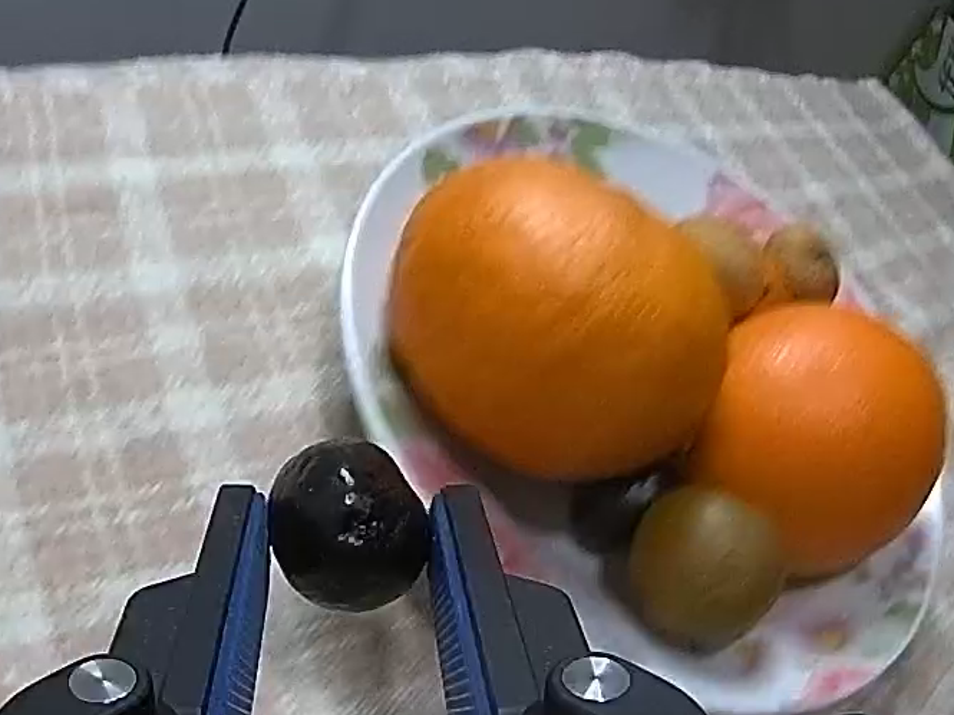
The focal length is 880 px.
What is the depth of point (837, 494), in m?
0.165
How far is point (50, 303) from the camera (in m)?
0.200
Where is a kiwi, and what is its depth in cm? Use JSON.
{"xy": [705, 563], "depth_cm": 15.3}
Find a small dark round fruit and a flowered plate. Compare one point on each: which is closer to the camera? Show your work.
Small dark round fruit: pixel (350, 526), depth ≈ 11.4 cm
Flowered plate: pixel (824, 656), depth ≈ 16.2 cm
Depths: 11.4 < 16.2
Closer to the camera: small dark round fruit
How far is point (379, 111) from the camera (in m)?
0.287
